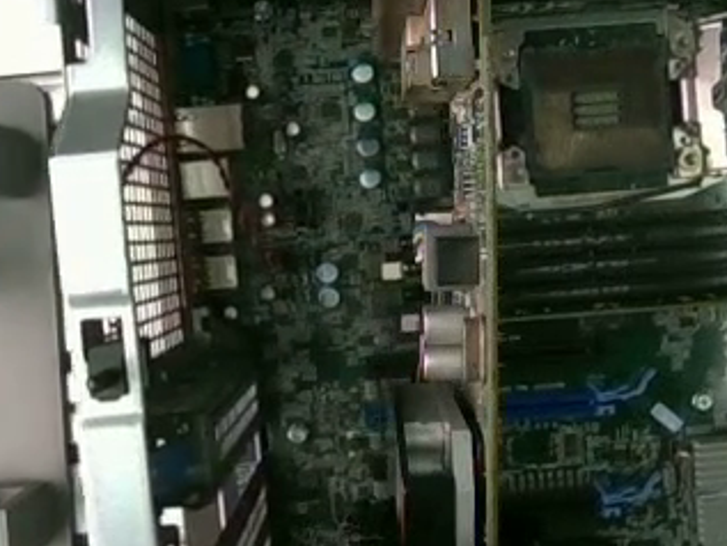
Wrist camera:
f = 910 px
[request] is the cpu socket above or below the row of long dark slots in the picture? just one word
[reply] above
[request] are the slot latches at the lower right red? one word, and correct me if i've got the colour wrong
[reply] blue
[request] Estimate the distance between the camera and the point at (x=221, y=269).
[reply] 350 millimeters
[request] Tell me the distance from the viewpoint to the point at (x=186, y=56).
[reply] 353 millimeters
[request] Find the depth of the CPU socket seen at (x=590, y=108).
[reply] 356 millimeters
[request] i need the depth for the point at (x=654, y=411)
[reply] 363 millimeters
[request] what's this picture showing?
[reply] it's a close view of green circuit boards inside a computer, with a cpu socket, long dark slots, blue latches and a metal frame with a grille on the left.
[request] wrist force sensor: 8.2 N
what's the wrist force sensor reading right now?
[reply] it reads 8.2 N
